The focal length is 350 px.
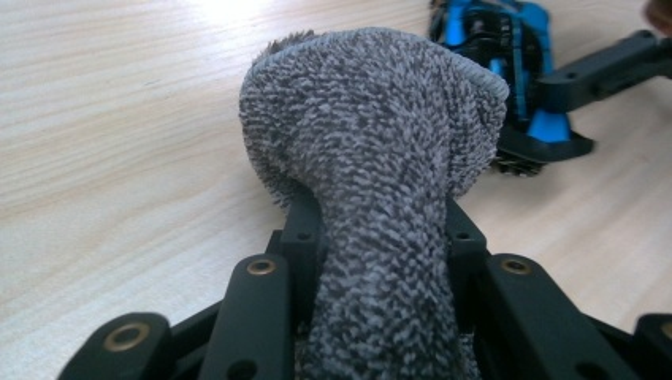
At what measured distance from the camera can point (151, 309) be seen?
0.374 feet

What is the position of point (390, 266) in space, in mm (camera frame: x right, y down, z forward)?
(9, 13, 57)

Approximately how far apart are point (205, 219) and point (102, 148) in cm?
5.2

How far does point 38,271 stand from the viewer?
4.44 inches

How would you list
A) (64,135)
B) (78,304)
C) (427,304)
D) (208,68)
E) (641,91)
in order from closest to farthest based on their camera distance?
(427,304), (78,304), (64,135), (208,68), (641,91)

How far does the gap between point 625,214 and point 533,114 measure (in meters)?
0.082

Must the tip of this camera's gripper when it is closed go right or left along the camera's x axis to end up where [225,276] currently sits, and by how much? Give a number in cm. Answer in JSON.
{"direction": "left", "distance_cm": 4.9}

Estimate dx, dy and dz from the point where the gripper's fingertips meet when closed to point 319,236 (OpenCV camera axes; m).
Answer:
(-0.013, 0.002, -0.045)

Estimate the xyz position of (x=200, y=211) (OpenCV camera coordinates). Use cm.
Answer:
(-5.3, 0.8, 13.3)

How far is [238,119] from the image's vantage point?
15.6 centimetres

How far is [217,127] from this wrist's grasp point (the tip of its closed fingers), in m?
0.081

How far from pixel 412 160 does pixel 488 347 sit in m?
0.038

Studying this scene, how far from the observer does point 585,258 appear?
0.515 ft

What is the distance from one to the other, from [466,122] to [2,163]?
0.162 meters

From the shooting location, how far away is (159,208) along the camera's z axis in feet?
0.428

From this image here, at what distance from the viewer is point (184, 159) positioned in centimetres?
14.2

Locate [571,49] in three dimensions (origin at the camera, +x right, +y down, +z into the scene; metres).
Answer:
(0.162, -0.097, 0.235)

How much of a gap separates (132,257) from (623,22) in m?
0.363

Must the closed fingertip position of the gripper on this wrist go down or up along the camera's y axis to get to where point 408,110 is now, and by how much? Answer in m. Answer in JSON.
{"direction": "up", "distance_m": 0.025}

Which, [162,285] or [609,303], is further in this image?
[609,303]

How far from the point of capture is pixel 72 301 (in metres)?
0.111

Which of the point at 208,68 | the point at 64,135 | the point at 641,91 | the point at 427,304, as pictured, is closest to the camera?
the point at 427,304

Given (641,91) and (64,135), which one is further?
(641,91)

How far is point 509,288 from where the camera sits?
60mm

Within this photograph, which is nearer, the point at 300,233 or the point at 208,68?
the point at 300,233

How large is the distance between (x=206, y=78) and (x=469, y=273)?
0.148 metres

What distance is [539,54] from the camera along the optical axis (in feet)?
0.546
